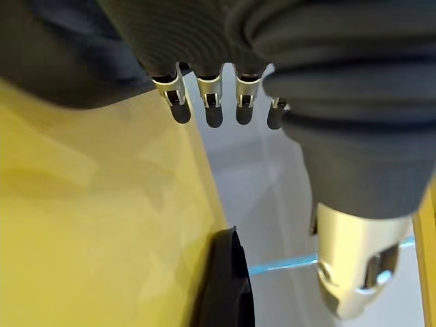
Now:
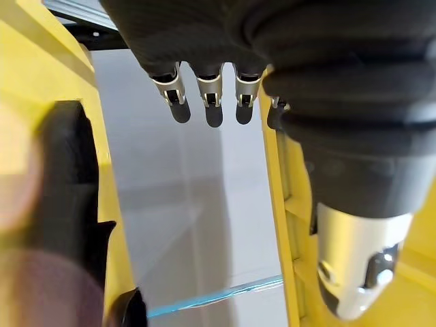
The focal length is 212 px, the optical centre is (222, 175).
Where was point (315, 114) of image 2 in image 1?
on the gripper
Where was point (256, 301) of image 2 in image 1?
hidden
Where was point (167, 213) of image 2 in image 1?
[245, 172]
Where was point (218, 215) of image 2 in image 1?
[303, 170]
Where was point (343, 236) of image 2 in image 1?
on the gripper
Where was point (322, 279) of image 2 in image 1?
on the gripper
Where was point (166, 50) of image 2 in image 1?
on the gripper
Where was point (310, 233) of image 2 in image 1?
on the gripper
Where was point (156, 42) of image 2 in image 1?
on the gripper
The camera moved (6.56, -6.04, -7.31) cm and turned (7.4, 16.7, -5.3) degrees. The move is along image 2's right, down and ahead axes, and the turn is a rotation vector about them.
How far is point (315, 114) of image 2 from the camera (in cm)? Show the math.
Same point in image 1: it moves with the camera, so can't triangulate
Depth ≈ 5.7 cm
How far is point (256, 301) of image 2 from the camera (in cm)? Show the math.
Same point in image 1: hidden, so can't triangulate
Depth ≈ 86.3 cm
